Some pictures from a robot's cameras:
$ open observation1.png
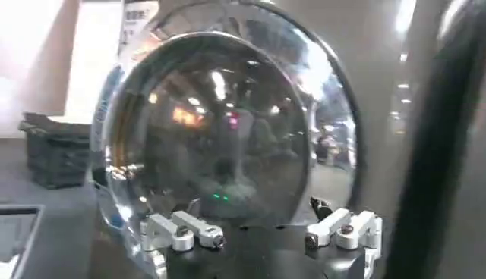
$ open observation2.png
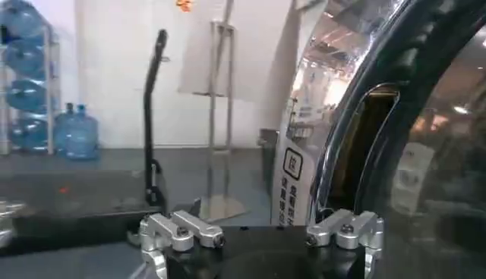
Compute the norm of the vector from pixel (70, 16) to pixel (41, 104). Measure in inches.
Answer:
27.0
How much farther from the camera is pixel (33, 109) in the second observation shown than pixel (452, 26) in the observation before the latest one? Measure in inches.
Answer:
56.4
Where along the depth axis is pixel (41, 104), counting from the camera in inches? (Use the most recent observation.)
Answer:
70.1
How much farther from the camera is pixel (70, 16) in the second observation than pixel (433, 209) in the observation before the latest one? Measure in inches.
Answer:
58.5
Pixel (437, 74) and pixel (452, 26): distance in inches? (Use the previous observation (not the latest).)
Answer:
2.5
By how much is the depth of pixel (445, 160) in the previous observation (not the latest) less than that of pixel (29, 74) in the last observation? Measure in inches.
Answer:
54.2
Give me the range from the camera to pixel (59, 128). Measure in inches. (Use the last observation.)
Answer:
72.8
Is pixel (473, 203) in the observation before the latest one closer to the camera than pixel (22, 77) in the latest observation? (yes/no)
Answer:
Yes
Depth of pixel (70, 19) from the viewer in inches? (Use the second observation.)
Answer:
72.1
